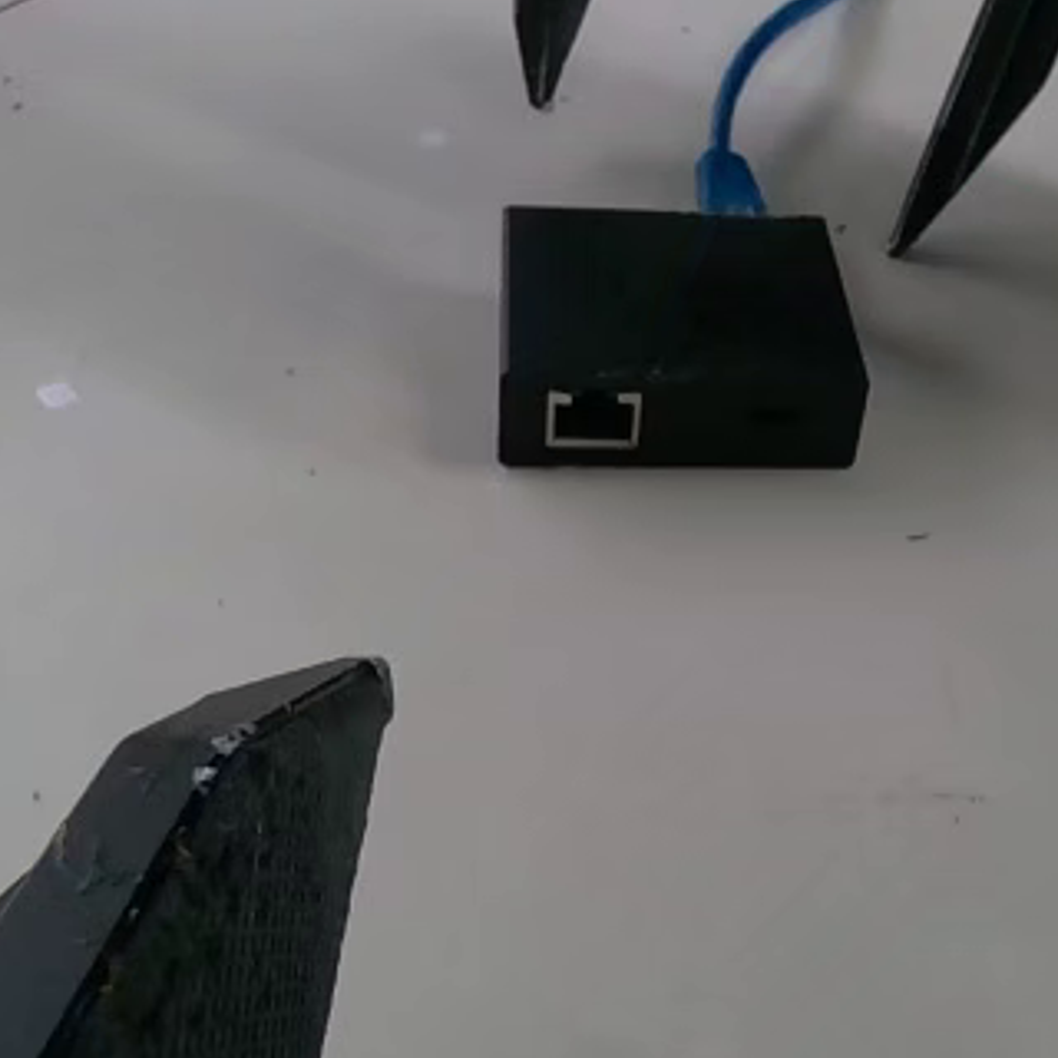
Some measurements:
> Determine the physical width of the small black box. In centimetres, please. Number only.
5.4
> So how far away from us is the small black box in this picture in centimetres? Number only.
19.9
